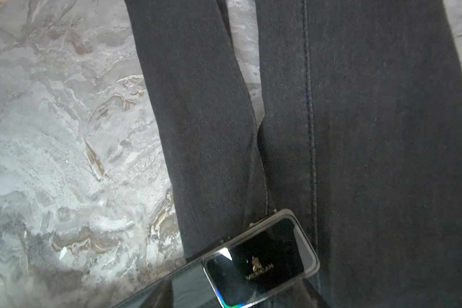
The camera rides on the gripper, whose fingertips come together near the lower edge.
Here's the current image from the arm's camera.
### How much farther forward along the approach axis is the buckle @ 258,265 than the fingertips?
roughly 3.3 centimetres

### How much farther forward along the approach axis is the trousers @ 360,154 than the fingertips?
roughly 7.0 centimetres

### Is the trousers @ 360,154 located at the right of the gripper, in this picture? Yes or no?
yes

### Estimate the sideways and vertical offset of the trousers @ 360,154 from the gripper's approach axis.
right by 8.5 centimetres, up by 3.6 centimetres

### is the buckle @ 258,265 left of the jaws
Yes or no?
no

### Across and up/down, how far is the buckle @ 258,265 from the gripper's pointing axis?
right by 1.4 centimetres, down by 2.2 centimetres

